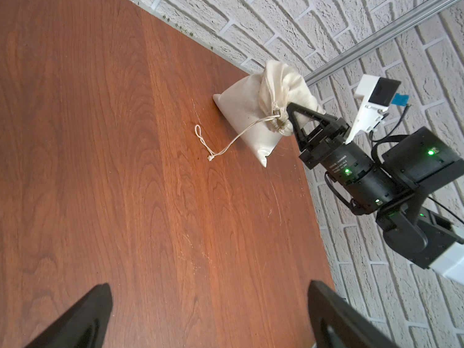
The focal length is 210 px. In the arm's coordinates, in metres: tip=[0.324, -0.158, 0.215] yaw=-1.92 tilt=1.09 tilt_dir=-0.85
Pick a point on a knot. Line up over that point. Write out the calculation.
Knot: pixel (210, 157)
Where the gripper would land: (90, 280)
Gap right in the image ≈ 0.176 m
Gap up in the image ≈ 0.204 m
Image right, in the arm's axes = (cos(yaw), sin(yaw)) = (cos(-1.92), sin(-1.92)) = (-0.342, -0.940)
Image up, in the arm's axes = (-sin(yaw), cos(yaw)) = (0.940, -0.342)
Move = gap right · image right + gap up · image up = 0.176 · (-0.342, -0.940) + 0.204 · (0.940, -0.342) = (0.132, -0.235) m
Goal = tip + move = (0.324, -0.158) + (0.132, -0.235) = (0.456, -0.393) m
Distance to move = √(0.132² + (-0.235)²) = 0.270 m
Lined up already (within 0.02 m)? 0.270 ≥ 0.02, so no
